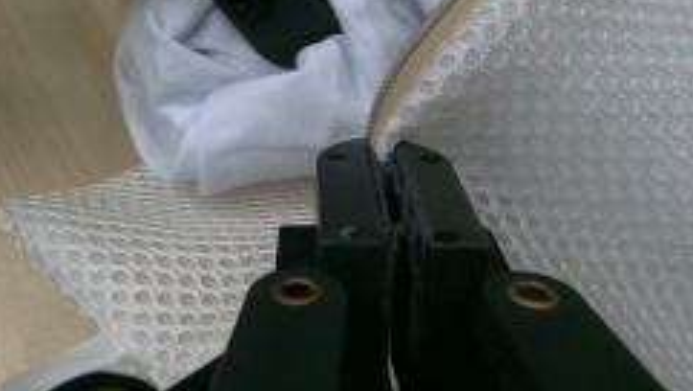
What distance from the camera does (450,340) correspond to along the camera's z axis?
0.076m

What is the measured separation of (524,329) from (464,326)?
12mm

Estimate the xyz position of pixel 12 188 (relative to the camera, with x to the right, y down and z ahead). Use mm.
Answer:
(-111, -2, 203)

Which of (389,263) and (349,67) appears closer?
(389,263)

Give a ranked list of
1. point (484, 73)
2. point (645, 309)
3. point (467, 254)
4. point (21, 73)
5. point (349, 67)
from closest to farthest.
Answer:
point (467, 254) → point (484, 73) → point (645, 309) → point (349, 67) → point (21, 73)

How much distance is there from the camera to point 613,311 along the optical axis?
120 millimetres

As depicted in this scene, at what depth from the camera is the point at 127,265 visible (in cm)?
11.2

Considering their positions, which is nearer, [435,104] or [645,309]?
[435,104]

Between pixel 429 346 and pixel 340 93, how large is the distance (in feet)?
0.221

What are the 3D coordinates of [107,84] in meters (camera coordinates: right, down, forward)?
(-0.088, -0.041, 0.224)

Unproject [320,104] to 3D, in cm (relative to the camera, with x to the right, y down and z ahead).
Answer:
(-0.6, -1.9, 12.9)

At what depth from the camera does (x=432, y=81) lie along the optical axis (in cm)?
9.8

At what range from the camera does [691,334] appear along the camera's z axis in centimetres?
12.3

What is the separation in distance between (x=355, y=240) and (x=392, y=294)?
1.1cm

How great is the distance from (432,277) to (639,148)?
0.056 m

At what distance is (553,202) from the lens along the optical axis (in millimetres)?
111

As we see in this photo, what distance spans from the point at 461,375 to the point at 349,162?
34 millimetres

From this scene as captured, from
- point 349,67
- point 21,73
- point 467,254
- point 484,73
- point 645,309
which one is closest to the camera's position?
point 467,254

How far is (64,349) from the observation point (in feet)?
0.580

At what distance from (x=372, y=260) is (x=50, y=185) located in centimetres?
16.4

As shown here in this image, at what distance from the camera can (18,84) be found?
22.5 centimetres

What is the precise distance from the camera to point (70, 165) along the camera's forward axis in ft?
0.679
